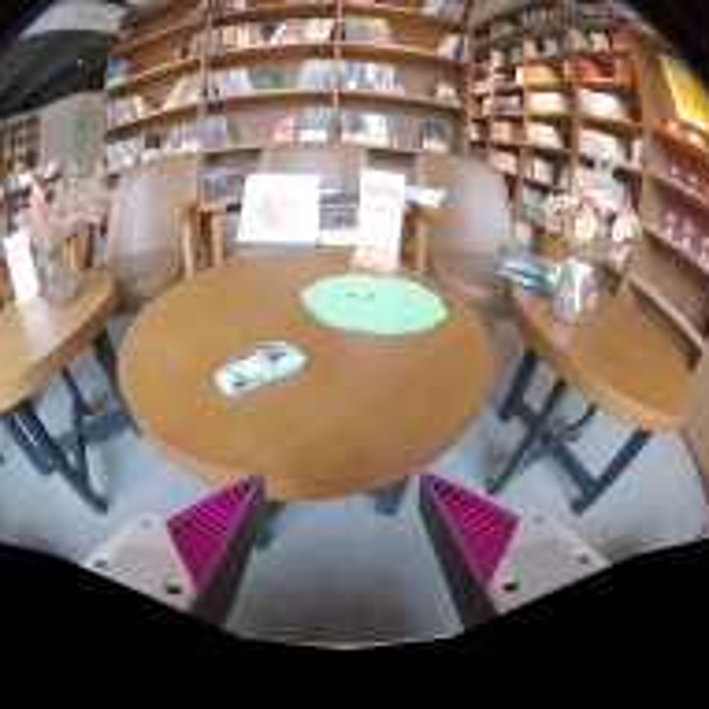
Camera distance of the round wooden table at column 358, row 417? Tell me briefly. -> That's 35.2 centimetres.
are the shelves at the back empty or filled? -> they're filled with lots of books.
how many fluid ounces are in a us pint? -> there are 16 fluid ounces in a us pint.
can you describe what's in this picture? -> a gripper faces a round wooden table with a mouse and a mat on it, with chairs, side tables with dried flowers, and tall bookshelves around it.
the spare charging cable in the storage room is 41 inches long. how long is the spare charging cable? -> the spare charging cable is 41 inches long.
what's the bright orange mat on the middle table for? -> the mat is actually light green
